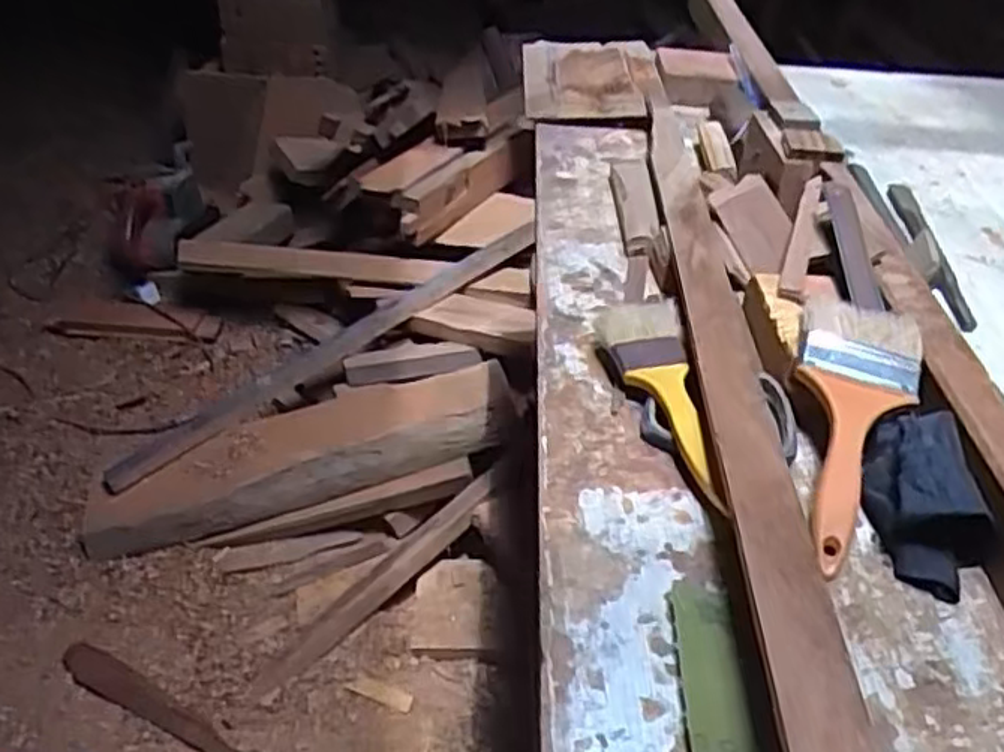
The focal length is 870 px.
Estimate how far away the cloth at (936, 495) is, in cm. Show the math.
Edges: (885, 417), (957, 602)
Actual span across the view: about 10.6 cm
Span in pixels = sqrt((957 - 885)^2 + (602 - 417)^2) = 199 px
Distance from the camera = focal length * actual span / span in pixels = 870 * 10.6 / 199 = 46.3 cm
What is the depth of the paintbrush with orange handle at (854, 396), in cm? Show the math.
Edges: (854, 305), (831, 577)
Actual span across the view: about 15.6 cm
Span in pixels = sqrt((854 - 831)^2 + (577 - 305)^2) = 273 px
Distance from the camera = focal length * actual span / span in pixels = 870 * 15.6 / 273 = 49.7 cm
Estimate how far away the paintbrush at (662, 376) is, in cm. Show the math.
Edges: (670, 298), (724, 516)
Actual span across the view: about 13.7 cm
Span in pixels = sqrt((724 - 670)^2 + (516 - 298)^2) = 225 px
Distance from the camera = focal length * actual span / span in pixels = 870 * 13.7 / 225 = 53.0 cm
